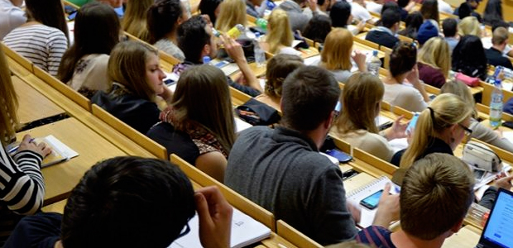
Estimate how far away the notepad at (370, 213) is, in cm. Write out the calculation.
Edges: (356, 205), (399, 186)
Real size across the line of sight ≈ 22.3 cm
Apparent size = √((399 - 356)² + (205 - 186)²) = 47 px
Focal length ≈ 620 px
Distance = focal length × real size / apparent size = 620 × 22.3 / 47 = 294.2 cm
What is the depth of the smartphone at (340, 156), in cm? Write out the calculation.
Edges: (329, 149), (348, 161)
Real size across the line of sight ≈ 12.0 cm
Apparent size = √((348 - 329)² + (161 - 149)²) = 22 px
Distance = focal length × real size / apparent size = 620 × 12.0 / 22 = 338.2 cm
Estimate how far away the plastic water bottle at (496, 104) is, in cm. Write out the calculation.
Edges: (496, 79), (495, 128)
Real size across the line of sight ≈ 37.0 cm
Apparent size = √((496 - 495)² + (128 - 79)²) = 49 px
Distance = focal length × real size / apparent size = 620 × 37.0 / 49 = 468.2 cm
